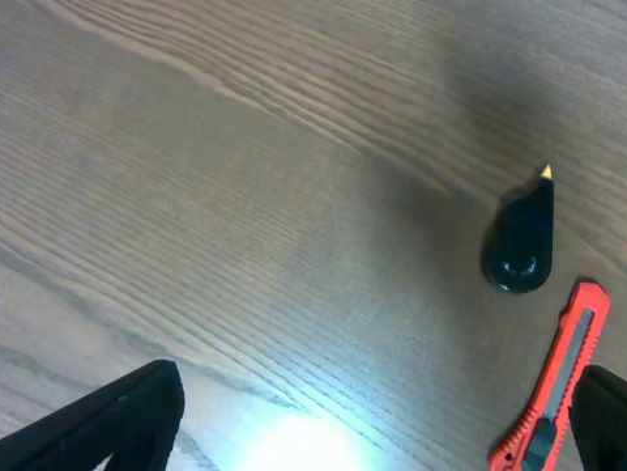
Question: lateral offset of the orange box cutter at pixel 529,449 from the gripper fingers?
Answer: 101 mm right

Question: by how far is the orange box cutter at pixel 529,449 above or below the gripper axis in the wrist cam image
Answer: 171 mm down

Question: how far forward must the claw go to be level with the orange box cutter at pixel 529,449
Answer: Roughly 114 mm

